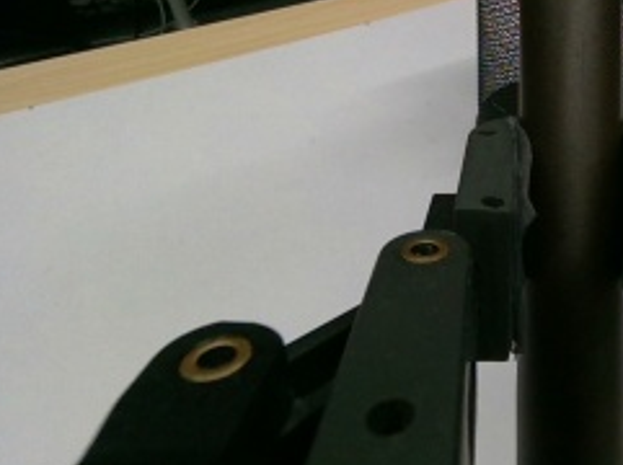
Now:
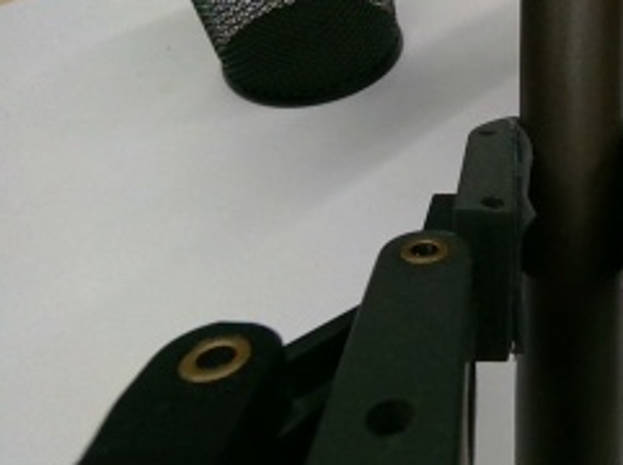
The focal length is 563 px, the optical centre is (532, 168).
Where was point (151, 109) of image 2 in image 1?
[423, 154]
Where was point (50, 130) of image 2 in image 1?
[348, 159]
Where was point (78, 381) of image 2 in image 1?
hidden
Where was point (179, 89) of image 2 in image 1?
[443, 140]
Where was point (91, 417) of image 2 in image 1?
hidden
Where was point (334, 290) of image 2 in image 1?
hidden
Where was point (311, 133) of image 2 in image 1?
hidden
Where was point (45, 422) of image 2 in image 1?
hidden
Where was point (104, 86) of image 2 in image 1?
[383, 127]
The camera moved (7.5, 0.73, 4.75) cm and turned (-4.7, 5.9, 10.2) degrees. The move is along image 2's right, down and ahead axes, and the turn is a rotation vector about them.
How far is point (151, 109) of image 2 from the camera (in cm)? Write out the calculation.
Same point in image 1: (423, 154)
Lens distortion: small
With the camera's turn undone = (423, 154) rotated by (4.7, -5.9, -10.2) degrees = (356, 132)
Shift in x = 356 − 151 = 205 px
Pixels from centre = 356 − 532 = -176 px
Depth = (focal length × move right − pixels from centre × move ahead) ÷ shift = (563 × 7.5 − (-176) × 4.75) ÷ 205 = (4222.5 − (-836)) ÷ 205 = 5058.5 ÷ 205 = 24.7 cm
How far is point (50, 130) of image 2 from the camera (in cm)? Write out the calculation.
Same point in image 1: (348, 159)
Lens distortion: too large to triangulate
Depth ≈ 23.3 cm
